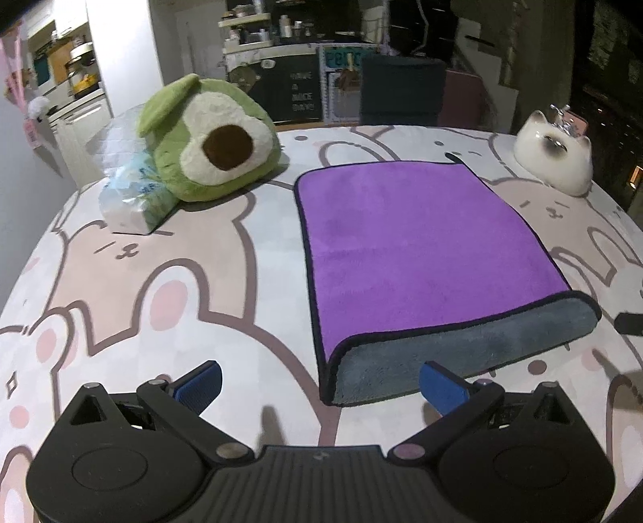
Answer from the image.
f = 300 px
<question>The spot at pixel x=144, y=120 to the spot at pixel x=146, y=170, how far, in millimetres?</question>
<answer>~68 millimetres</answer>
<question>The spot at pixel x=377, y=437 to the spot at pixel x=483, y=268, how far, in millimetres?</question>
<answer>~200 millimetres</answer>
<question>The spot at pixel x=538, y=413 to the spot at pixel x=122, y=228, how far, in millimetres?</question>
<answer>~454 millimetres</answer>
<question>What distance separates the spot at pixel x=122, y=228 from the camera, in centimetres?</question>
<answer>~34.1 centimetres</answer>
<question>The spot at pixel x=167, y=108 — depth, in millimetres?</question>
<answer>~281 millimetres</answer>
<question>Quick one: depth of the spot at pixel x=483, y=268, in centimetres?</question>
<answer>~27.6 centimetres</answer>
